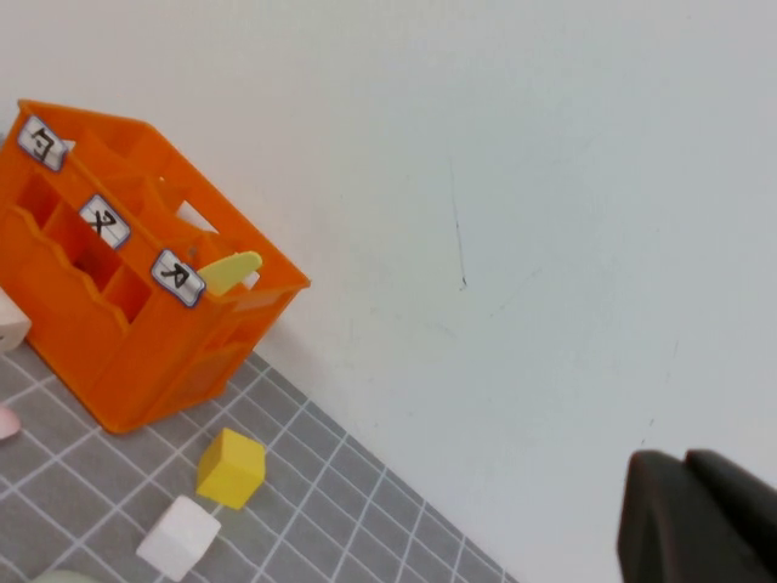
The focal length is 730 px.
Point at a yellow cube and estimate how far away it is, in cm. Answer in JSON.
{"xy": [231, 473], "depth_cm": 50.9}
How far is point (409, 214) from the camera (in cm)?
66.2
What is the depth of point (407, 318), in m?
0.686
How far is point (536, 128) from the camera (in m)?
0.619
